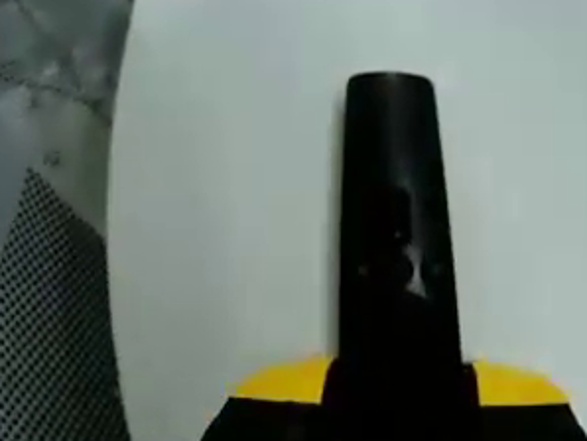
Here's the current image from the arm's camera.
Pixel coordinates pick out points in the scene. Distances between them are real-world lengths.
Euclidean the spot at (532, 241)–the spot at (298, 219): 0.087 m.
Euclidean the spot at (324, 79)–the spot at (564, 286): 0.134 m.
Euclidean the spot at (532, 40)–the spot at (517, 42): 0.010 m.
